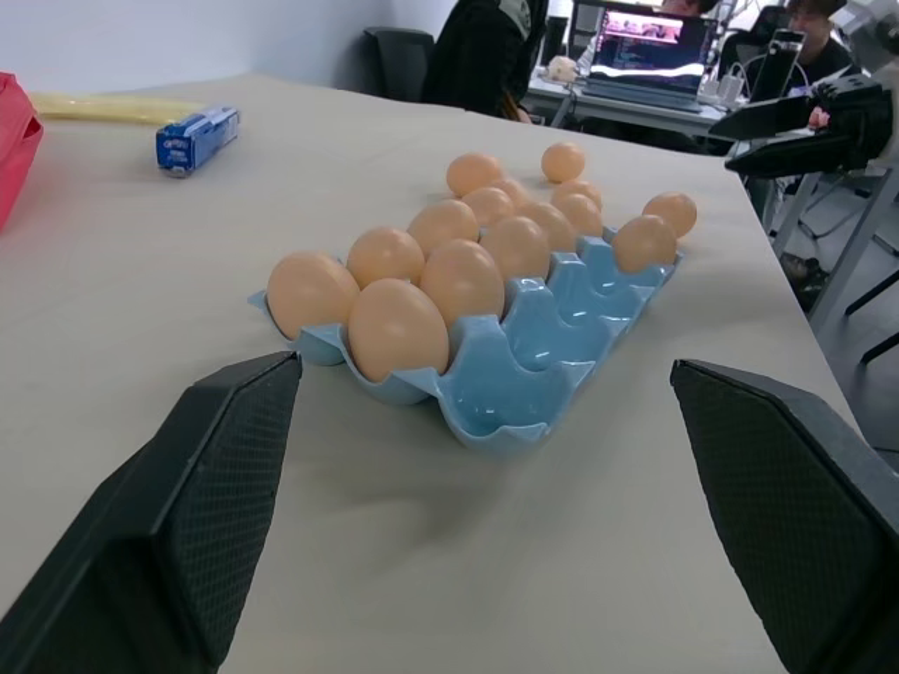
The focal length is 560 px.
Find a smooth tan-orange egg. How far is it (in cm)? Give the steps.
Pixel: (644, 242)
Edge pixels: (638, 218), (650, 266)
Span in pixels = √((650 − 638)² + (266 − 218)²) = 49 px
Real span ≈ 3.0 cm
Depth = focal length × real span / span in pixels = 560 × 3.0 / 49 = 34.3 cm
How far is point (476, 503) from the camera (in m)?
0.19
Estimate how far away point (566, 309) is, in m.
0.27
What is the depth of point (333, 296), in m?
0.22
